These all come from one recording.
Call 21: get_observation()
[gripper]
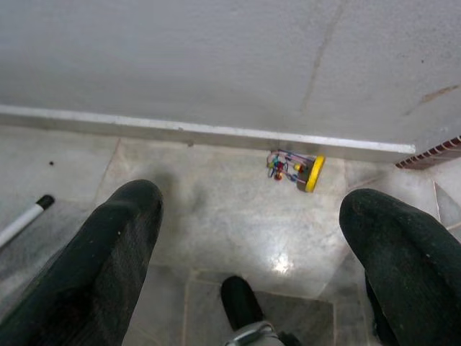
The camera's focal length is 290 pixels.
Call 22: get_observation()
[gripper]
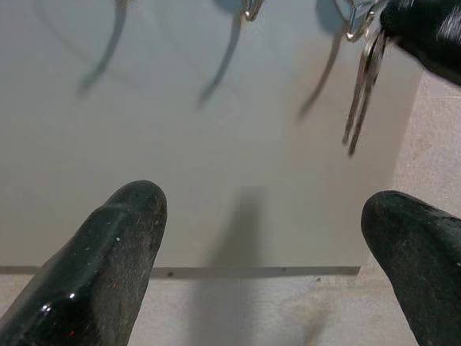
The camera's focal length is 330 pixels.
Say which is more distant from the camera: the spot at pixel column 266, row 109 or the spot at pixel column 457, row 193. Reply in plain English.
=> The spot at pixel column 457, row 193, by depth.
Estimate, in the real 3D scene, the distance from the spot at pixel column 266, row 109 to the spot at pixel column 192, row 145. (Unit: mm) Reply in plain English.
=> ~51 millimetres
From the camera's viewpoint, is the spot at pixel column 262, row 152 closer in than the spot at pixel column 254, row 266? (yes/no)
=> Yes.
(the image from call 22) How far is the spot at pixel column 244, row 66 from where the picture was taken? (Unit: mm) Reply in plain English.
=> The spot at pixel column 244, row 66 sits about 189 millimetres away.
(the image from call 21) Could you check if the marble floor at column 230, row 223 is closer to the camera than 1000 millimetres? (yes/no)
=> Yes.
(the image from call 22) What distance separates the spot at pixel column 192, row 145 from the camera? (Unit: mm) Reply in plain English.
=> Looks like 200 millimetres.
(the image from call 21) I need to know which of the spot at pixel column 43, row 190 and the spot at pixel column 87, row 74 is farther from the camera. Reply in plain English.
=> The spot at pixel column 43, row 190 is farther.
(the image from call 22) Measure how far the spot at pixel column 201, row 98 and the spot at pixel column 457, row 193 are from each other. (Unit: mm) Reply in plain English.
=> My estimate is 219 millimetres.
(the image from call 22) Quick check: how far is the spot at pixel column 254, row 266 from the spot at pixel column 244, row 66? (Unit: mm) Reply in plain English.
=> Approximately 143 millimetres.
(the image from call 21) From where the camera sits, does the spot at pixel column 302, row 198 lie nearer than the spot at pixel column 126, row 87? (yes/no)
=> No.
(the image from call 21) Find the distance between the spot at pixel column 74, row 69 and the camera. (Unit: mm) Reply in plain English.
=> It's about 471 millimetres away.
